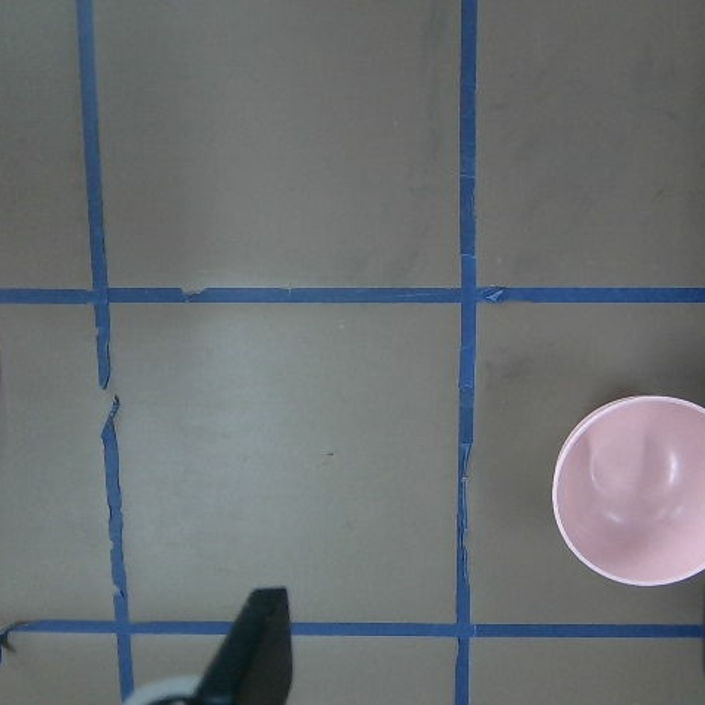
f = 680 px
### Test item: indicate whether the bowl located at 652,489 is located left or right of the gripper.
Right

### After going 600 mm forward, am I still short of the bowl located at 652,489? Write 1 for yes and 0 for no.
0

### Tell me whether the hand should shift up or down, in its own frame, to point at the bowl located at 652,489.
Down

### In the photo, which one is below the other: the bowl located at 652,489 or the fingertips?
The fingertips

